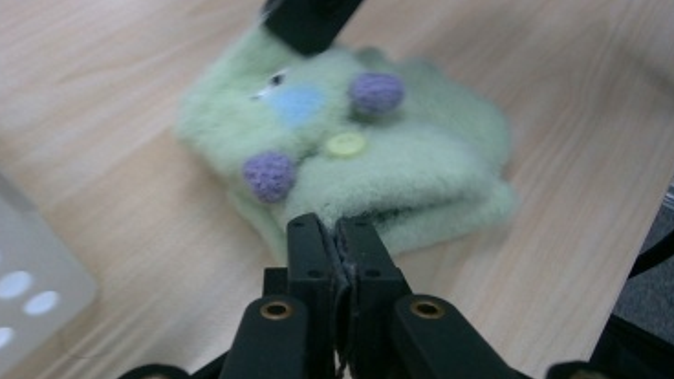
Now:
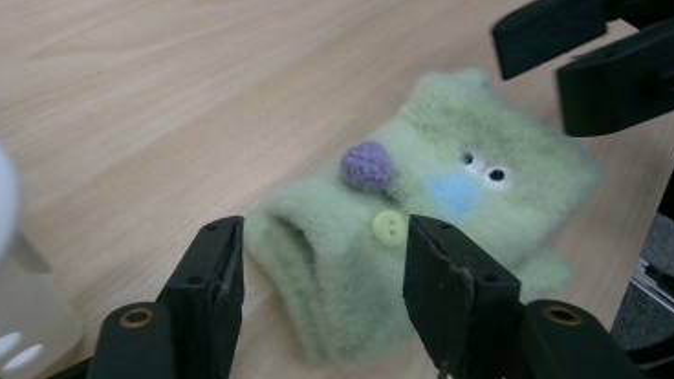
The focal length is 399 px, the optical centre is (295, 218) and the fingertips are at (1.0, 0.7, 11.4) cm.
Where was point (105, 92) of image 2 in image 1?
[116, 100]
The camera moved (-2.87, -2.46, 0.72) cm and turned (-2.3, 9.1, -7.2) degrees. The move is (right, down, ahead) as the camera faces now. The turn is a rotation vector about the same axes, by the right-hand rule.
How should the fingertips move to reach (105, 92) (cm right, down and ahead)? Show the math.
Match in image 1: (116, 100)
Lens distortion: small
Without the rotation = (116, 100) rotated by (2.3, -9.1, 7.2) degrees = (50, 43)
Parallax in x = 50 - 105 = -55 px
Pixels from centre = 50 - 295 = -245 px
Depth = (focal length · move right - pixels from centre · move ahead) / parallax = (399 · (-2.87) - (-245) · 0.72) / (-55) = (-1145.13 - (-176.4)) / (-55) = -968.73 / (-55) = 17.6 cm
Right of the camera = (x - centre x) · depth / focal length = (105 - 295) · 17.6 / 399 = -8.4 cm
Down from the camera = (y - centre y) · depth / focal length = (92 - 218) · 17.6 / 399 = -5.6 cm
Offset = (right, down, depth) - fingertips = (-8.4, -5.6, 17.6) - (1.0, 0.7, 11.4) = (-9.4, -6.3, 6.2) cm
Would closing now pinch that exact spot? no
